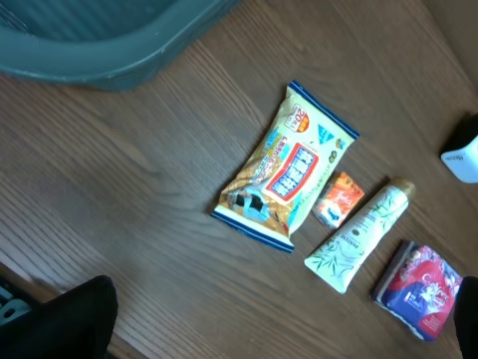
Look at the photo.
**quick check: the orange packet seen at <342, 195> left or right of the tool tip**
right

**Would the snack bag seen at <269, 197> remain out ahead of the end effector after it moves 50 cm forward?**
no

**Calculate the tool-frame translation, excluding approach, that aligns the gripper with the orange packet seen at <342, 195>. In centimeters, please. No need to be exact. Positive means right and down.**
[9, 17]

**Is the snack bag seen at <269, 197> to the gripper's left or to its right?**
left

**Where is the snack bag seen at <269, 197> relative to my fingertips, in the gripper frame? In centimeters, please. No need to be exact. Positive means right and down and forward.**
[-2, 15, 33]

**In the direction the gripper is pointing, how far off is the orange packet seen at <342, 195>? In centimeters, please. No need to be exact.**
37

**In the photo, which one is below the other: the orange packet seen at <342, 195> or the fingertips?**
the fingertips

